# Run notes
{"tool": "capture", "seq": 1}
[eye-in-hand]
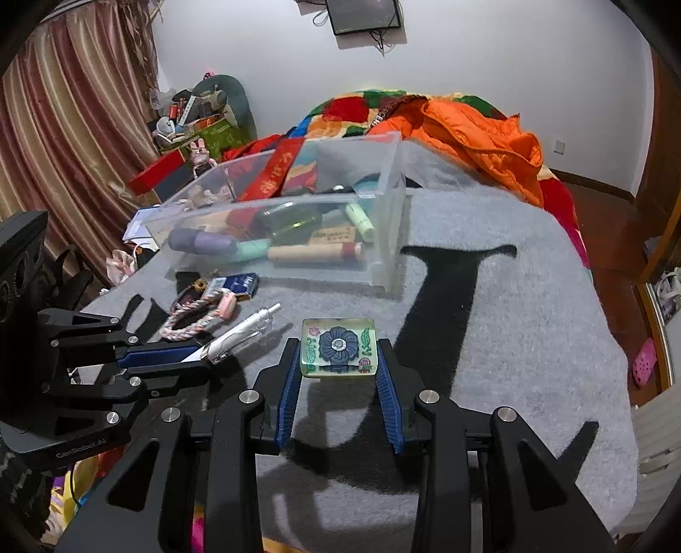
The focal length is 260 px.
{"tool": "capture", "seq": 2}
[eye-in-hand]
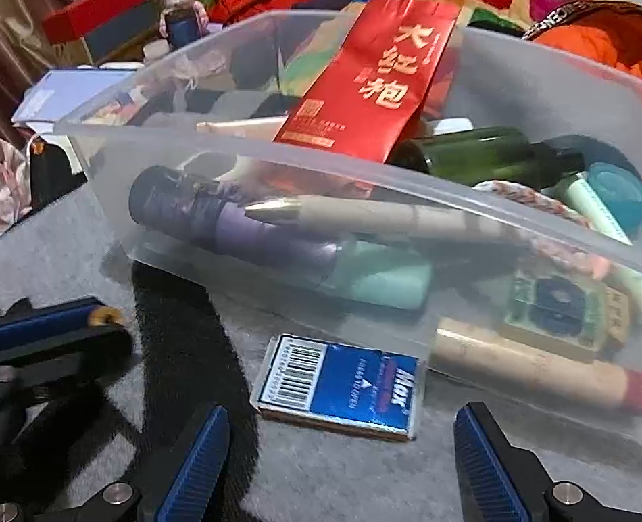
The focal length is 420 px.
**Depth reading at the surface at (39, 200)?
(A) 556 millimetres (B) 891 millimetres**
A

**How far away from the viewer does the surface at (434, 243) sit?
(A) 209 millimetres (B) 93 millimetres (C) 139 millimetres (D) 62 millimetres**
B

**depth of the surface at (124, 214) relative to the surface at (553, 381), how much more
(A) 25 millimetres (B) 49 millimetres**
B

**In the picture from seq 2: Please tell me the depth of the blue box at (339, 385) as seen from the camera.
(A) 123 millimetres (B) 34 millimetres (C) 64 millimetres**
A

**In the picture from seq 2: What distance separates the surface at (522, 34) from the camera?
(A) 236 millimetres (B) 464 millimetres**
B

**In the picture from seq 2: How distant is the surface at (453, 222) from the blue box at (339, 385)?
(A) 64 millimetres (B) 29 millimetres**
A

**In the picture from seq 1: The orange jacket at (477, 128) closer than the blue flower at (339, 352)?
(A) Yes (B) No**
B

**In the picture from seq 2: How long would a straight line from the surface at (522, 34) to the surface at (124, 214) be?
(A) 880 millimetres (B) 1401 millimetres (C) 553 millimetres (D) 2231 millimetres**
C

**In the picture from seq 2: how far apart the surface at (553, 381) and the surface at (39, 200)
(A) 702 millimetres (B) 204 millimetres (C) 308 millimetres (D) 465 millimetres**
A

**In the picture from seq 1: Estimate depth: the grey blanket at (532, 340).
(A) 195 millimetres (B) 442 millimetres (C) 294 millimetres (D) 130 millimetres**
D

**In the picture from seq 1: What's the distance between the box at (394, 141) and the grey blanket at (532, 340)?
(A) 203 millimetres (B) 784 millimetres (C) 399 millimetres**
A

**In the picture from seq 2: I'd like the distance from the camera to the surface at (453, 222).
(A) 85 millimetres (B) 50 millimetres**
A

